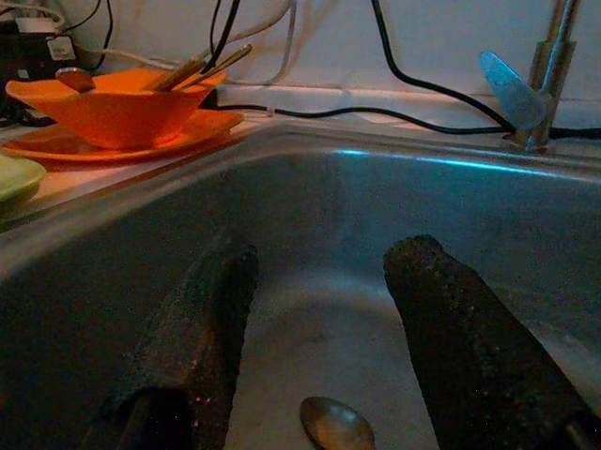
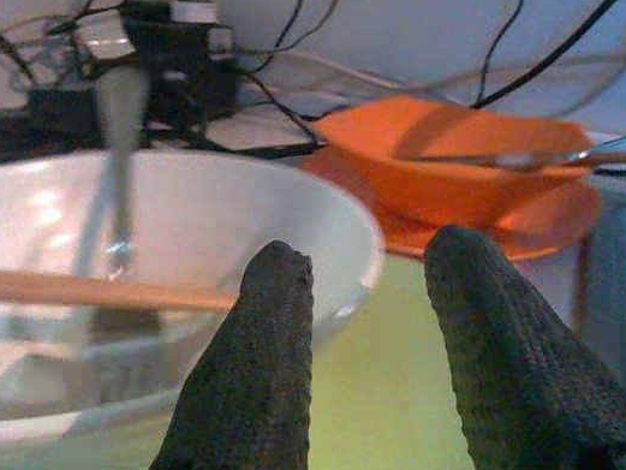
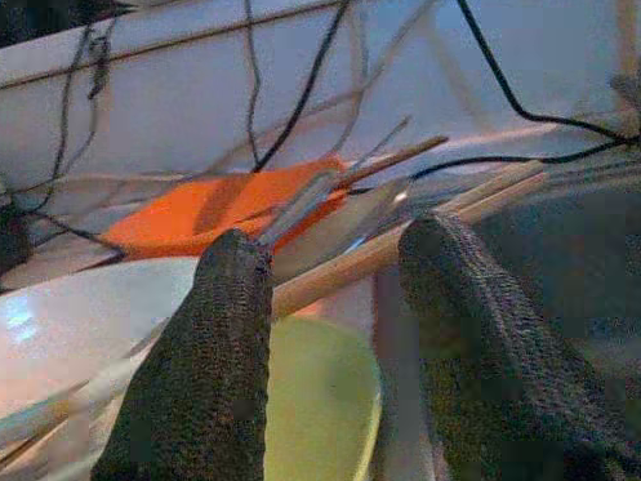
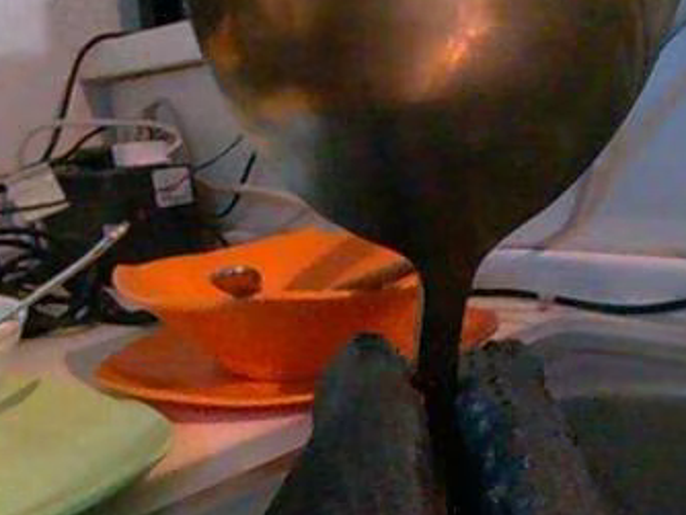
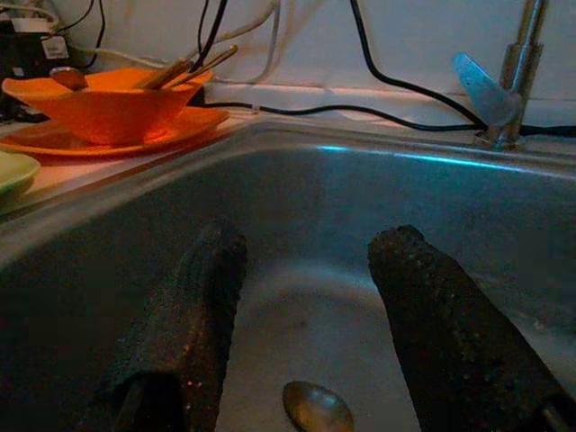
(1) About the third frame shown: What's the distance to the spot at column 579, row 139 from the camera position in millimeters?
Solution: 504
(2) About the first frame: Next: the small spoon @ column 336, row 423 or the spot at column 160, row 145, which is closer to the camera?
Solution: small spoon @ column 336, row 423
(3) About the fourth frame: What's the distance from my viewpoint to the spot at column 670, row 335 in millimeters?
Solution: 453
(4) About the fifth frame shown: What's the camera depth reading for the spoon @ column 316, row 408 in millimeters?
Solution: 298
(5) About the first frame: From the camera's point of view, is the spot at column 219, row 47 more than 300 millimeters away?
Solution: Yep
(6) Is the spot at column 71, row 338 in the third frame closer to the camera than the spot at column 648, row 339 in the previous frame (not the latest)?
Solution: Yep
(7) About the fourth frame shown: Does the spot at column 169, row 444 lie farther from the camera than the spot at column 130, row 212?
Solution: Nope
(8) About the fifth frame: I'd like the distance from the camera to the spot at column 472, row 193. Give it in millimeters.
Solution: 321
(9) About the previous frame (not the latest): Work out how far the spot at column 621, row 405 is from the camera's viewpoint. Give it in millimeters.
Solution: 394
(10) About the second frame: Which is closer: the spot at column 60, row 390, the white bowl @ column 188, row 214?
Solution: spot at column 60, row 390
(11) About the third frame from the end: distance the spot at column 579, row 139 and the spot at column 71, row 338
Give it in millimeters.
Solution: 476
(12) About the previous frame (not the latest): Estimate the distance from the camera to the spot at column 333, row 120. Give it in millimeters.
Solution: 97
